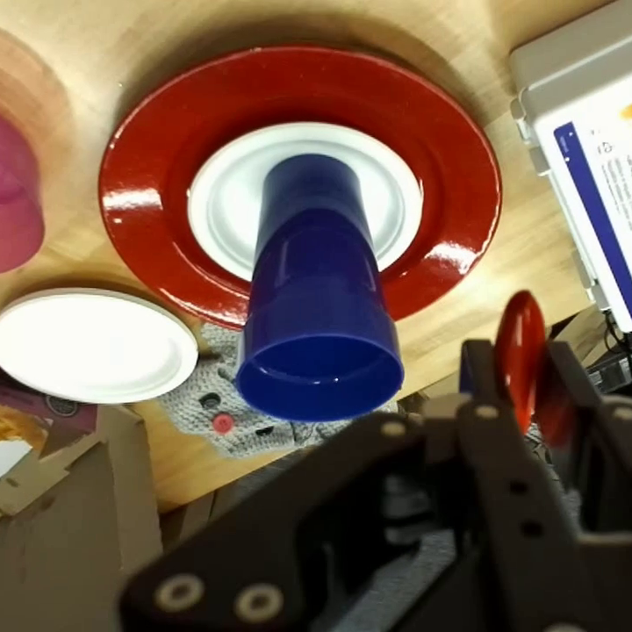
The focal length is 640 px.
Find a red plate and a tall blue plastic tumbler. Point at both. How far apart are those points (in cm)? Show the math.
Red plate: at (258, 89), depth ≈ 34.7 cm
Tall blue plastic tumbler: at (320, 371), depth ≈ 38.4 cm
Gap in the image plane ≈ 15.8 cm
Depth gap = 38.4 - 34.7 = 3.7 cm
Total distance = √(gap in the image plane² + depth gap²) = √(15.8² + 3.7²) = 16.2 cm
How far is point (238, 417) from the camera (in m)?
0.609
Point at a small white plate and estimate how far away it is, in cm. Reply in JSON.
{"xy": [86, 343], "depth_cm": 52.0}
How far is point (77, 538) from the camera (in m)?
0.617
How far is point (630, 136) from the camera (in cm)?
33.5
